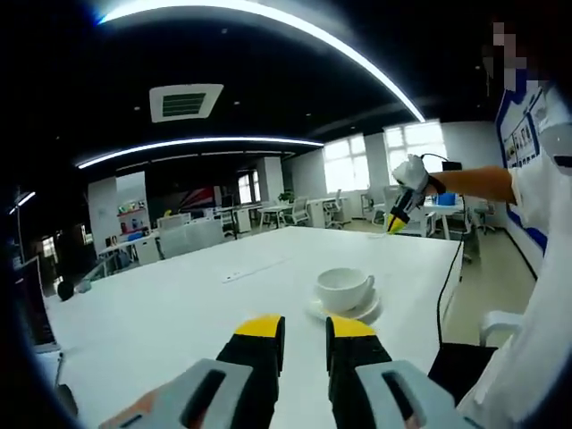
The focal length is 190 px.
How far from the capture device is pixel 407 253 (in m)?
0.596

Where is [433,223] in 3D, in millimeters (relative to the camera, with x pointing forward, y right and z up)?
(1676, 1452, 87)

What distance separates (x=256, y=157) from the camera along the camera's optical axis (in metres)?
5.890

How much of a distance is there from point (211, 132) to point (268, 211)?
2283 millimetres

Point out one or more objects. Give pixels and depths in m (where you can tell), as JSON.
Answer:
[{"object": "chair", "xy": [502, 323]}, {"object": "white saucer", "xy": [345, 310], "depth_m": 0.331}, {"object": "white table", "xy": [179, 313], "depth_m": 0.378}, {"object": "white cup", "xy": [343, 288]}]

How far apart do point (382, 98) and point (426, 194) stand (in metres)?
3.542

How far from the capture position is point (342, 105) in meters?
2.984

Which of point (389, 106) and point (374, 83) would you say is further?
point (389, 106)

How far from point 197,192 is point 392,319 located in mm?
5783

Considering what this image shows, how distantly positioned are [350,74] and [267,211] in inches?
135.56

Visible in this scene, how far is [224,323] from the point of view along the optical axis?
35.0 cm

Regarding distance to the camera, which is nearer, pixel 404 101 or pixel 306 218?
pixel 404 101

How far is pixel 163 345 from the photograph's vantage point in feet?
0.834

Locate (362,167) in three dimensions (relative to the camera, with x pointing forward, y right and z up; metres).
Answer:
(4.980, 1.783, 1.840)

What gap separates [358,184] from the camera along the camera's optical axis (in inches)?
204.81

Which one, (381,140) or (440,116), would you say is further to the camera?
(381,140)

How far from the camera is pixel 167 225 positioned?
2397mm

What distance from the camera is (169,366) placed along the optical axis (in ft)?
0.665
